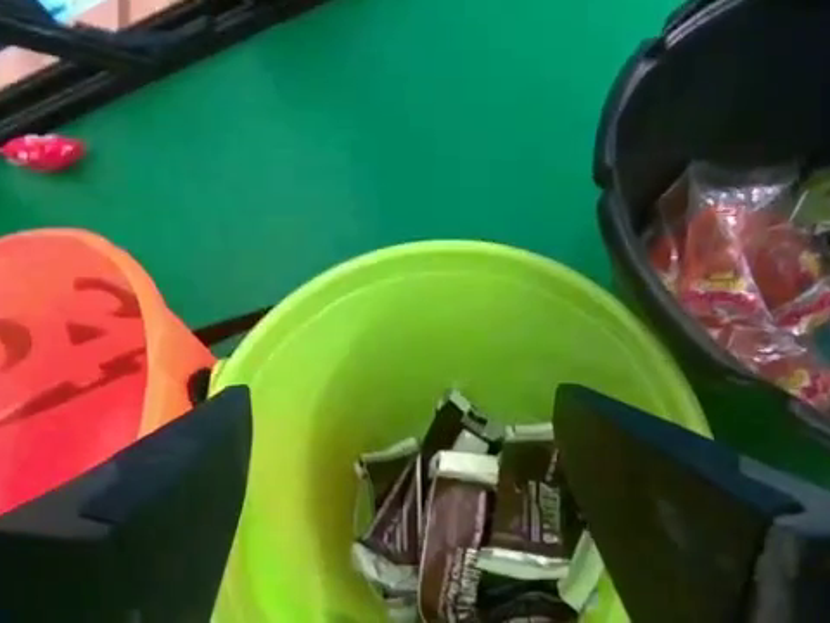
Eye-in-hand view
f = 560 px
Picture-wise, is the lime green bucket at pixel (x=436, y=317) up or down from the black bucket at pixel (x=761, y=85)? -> down
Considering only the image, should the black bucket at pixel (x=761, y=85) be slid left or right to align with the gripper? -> left
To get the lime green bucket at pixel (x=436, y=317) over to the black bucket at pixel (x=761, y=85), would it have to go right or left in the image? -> right
